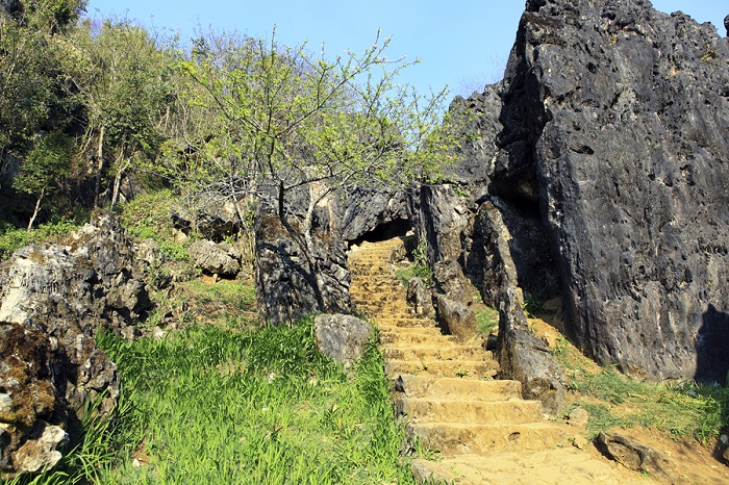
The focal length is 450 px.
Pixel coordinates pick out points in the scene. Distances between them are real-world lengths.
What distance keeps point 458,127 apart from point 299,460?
34.8ft

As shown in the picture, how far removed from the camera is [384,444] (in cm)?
520

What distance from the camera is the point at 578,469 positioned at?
5.15 m

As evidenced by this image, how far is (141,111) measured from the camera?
52.8 feet

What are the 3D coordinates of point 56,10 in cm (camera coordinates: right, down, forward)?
(-1337, -1007, 1964)

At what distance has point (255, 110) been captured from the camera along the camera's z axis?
8.10m

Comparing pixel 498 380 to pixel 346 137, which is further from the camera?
pixel 346 137

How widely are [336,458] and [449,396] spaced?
8.24ft

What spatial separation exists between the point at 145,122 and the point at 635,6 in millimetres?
15177

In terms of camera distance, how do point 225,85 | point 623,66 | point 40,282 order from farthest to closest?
point 623,66 → point 225,85 → point 40,282

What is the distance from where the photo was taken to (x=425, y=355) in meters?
8.59

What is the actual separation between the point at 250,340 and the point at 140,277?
3.47m

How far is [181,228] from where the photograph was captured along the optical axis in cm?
1459

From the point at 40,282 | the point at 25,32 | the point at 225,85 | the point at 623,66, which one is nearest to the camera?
the point at 40,282

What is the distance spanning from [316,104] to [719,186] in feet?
25.8

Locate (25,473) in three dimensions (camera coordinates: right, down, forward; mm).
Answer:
(-2522, 1716, 3363)

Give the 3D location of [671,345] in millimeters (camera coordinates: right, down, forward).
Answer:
(5199, 1739, 7664)

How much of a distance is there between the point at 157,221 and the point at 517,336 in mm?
12070

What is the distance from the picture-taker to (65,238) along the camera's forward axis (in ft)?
28.6

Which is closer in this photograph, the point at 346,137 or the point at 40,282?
the point at 40,282

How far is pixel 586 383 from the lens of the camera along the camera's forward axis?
7.34m

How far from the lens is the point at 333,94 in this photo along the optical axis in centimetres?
820

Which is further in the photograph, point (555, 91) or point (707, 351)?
point (555, 91)
